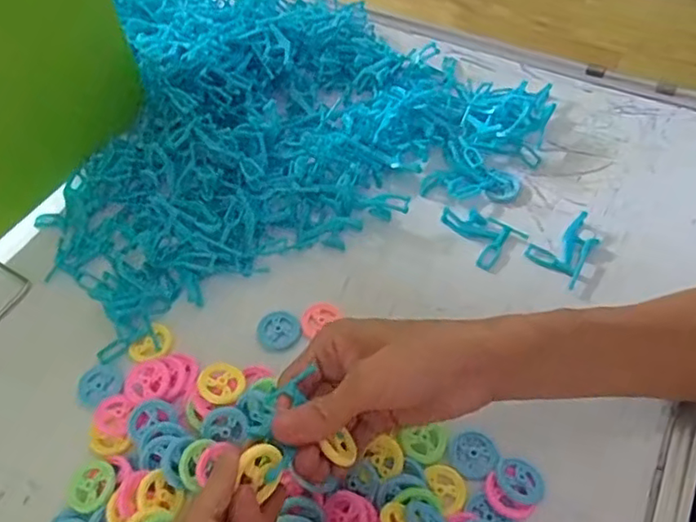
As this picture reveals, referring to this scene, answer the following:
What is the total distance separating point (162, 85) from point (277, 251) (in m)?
0.171

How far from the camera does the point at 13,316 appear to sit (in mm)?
439

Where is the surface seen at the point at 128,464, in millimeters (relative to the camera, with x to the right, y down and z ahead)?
(-132, 123, 364)

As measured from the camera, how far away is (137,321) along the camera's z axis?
1.385 ft

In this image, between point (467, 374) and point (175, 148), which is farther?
point (175, 148)

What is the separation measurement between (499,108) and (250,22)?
0.229 metres

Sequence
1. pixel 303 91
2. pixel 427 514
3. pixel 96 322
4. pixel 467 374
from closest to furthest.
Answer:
pixel 467 374 → pixel 427 514 → pixel 96 322 → pixel 303 91

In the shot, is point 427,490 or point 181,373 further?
point 181,373

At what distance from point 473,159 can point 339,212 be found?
11.9 cm

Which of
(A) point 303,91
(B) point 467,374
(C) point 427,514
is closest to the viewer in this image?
(B) point 467,374

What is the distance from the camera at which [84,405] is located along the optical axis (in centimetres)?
39.6

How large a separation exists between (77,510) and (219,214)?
218 millimetres

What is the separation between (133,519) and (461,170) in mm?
338

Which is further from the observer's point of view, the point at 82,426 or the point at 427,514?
the point at 82,426

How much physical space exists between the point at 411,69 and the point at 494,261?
0.689ft

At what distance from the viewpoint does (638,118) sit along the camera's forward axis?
52.9 cm

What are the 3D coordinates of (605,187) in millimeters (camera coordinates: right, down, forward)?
(205, -59, 482)

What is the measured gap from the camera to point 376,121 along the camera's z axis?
50.4 cm

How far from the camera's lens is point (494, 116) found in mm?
508

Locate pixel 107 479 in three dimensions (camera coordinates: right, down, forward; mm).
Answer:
(-142, 129, 357)

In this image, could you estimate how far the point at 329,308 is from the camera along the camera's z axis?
0.428 meters

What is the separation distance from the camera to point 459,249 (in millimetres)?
461

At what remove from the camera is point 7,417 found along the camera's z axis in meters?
0.396
